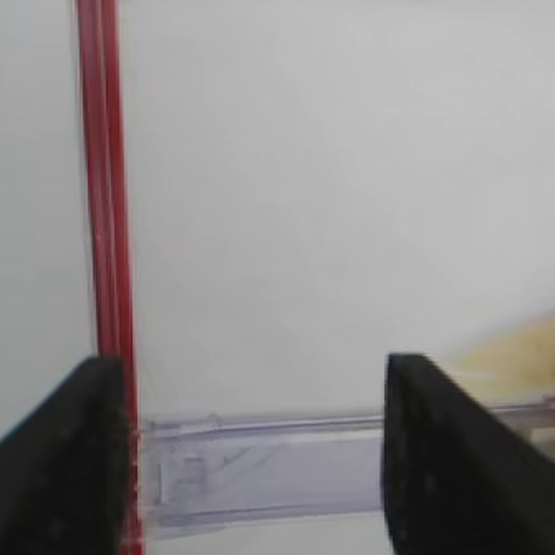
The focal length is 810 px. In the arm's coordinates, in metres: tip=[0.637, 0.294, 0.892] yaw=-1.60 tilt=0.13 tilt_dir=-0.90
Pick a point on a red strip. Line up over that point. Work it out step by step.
Red strip: at (96, 15)
Spot straight below the gripper: (210, 207)
Offset right in the image ≈ -0.030 m
Offset up in the image ≈ 0.053 m
Image right, in the arm's axes = (cos(yaw), sin(yaw)) = (cos(-1.60), sin(-1.60)) = (-0.029, -1.000)
Image up, in the arm's axes = (-sin(yaw), cos(yaw)) = (1.000, -0.029)
Move = offset right × image right + offset up × image up = -0.030 × (-0.029, -1.000) + 0.053 × (1.000, -0.029) = (0.054, 0.028) m
Target = tip + move = (0.637, 0.294) + (0.054, 0.028) = (0.691, 0.322) m
Distance to move = √(0.054² + 0.028²) = 0.061 m
Already lined up (within 0.02 m)? 0.061 ≥ 0.02, so no
